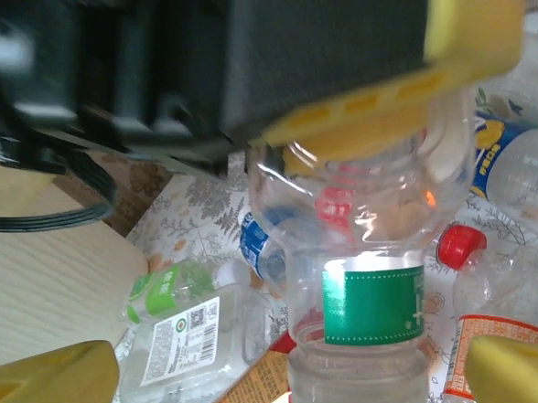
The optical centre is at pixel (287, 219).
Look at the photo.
Give me the signed offset of the flat green-and-white labelled bottle from the camera along each of the axes x right, y down, z forward, in cm. (-10.0, 10.6, 31.8)
What is the camera-relative position of the green label, in cm, with the axes x right, y down, z forward? (2.2, 2.2, 9.4)
